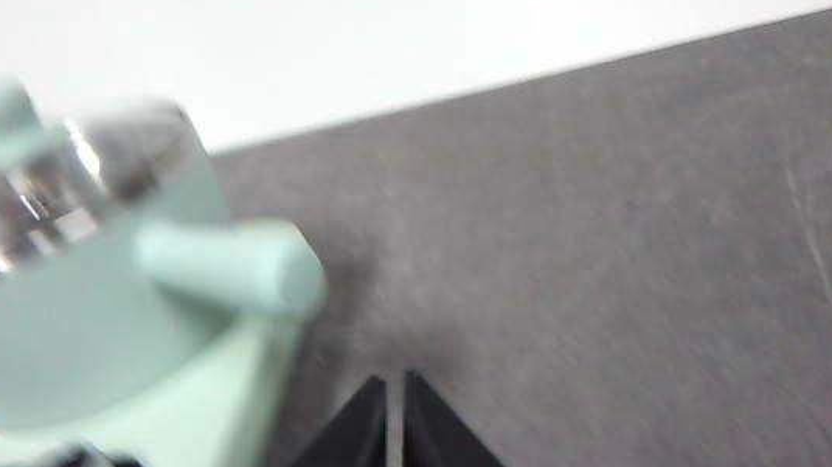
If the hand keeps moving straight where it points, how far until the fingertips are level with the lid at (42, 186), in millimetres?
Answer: Estimated 207 millimetres.
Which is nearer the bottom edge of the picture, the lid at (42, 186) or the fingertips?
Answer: The fingertips are closer to the bottom edge than the lid at (42, 186).
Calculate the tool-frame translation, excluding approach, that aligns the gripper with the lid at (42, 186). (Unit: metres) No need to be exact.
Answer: Move the gripper 0.16 metres to the left and 0.03 metres down.
